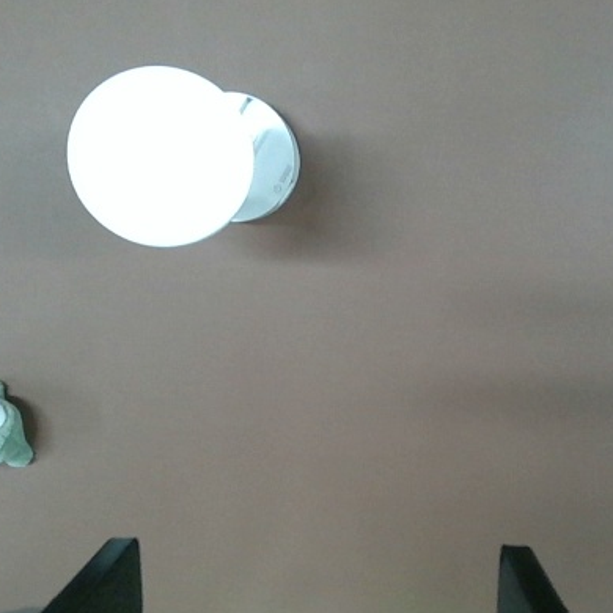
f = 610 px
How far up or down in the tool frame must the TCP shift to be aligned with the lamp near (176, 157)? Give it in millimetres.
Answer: up: 165
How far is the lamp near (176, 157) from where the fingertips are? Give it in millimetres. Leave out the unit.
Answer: 312
